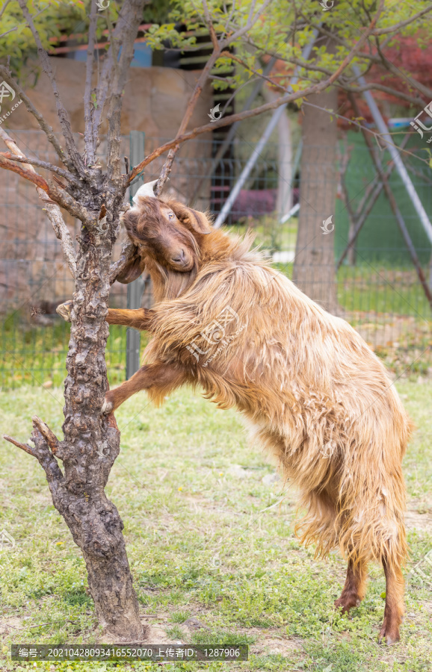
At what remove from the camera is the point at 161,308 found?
3.06m

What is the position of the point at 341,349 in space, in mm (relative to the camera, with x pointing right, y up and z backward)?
(648, -72, -3152)

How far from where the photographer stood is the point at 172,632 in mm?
2836

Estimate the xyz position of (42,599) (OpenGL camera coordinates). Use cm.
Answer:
(-88, -134, -310)

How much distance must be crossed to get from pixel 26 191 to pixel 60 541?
5.33 metres

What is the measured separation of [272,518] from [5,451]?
94.0 inches

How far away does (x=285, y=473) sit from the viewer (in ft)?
10.9

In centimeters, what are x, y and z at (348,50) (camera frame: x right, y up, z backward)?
(123, 266, -565)

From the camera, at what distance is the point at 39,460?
2730 millimetres

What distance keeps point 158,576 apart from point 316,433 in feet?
4.13

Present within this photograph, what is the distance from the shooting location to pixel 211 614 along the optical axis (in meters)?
3.05

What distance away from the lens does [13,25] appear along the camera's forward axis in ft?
17.2

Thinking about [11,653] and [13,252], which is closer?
[11,653]

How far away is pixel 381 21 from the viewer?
18.1ft

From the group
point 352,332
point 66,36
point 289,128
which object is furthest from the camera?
point 289,128

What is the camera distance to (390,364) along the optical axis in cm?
810

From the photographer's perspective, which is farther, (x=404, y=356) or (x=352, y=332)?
(x=404, y=356)

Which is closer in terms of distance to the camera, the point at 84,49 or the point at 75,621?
the point at 75,621

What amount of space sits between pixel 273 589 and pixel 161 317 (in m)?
1.60

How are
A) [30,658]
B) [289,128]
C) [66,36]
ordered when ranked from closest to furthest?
1. [30,658]
2. [66,36]
3. [289,128]

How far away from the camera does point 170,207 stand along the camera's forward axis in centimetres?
317

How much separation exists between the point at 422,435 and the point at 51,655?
4215 mm

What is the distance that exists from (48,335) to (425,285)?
524 centimetres
